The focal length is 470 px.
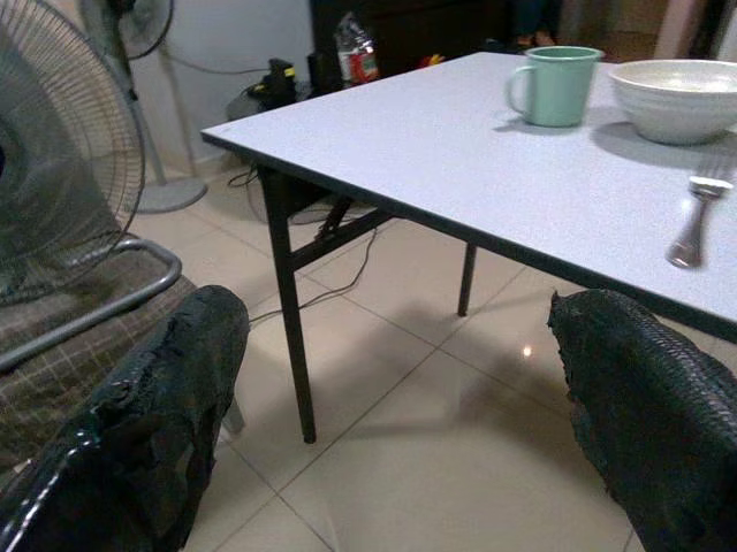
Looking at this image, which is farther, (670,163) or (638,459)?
(670,163)

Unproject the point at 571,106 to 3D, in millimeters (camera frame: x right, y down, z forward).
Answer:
(238, -194, 538)

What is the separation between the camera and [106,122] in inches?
27.63

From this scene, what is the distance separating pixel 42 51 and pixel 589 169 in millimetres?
701

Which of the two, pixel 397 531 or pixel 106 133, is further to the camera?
pixel 397 531

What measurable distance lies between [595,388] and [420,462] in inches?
36.76

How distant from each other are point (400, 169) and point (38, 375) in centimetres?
62.6

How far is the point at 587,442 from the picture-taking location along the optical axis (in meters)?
0.088

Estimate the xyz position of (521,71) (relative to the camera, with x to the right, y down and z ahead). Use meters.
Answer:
(0.180, -0.235, 0.540)

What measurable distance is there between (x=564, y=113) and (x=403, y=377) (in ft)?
2.470

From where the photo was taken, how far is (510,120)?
22.75 inches

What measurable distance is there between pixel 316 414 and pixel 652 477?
105.2 cm

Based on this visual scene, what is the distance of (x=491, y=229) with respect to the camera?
0.354 metres

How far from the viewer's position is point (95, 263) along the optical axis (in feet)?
2.602

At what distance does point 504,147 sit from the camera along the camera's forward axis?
50.1 centimetres

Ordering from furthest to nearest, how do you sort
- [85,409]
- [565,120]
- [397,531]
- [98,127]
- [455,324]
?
[455,324]
[397,531]
[98,127]
[565,120]
[85,409]

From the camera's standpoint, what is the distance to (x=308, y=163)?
50.5cm

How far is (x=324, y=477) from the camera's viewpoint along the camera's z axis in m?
0.936

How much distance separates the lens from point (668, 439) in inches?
2.56

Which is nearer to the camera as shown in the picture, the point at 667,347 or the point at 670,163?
the point at 667,347

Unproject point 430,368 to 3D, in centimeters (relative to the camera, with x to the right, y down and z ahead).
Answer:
(15.5, 23.7, 114.8)

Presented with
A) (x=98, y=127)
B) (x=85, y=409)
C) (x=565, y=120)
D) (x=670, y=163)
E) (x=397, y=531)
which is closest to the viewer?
(x=85, y=409)

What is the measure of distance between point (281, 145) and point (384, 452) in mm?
680
